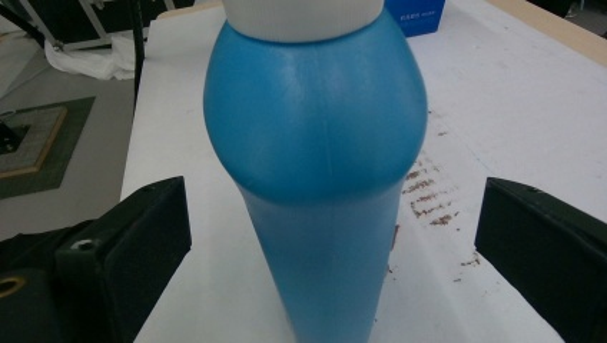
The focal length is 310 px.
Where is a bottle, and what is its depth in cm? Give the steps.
Pixel: (322, 177)
Edges: (228, 171), (407, 171)
Size in pixels = 407 - 228 = 179 px
True size ≈ 3.6 cm
Depth = focal length · true size / size in pixels = 310 · 3.6 / 179 = 6.2 cm
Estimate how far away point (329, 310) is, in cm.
10.4
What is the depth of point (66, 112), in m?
1.484
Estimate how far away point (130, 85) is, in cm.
161.4
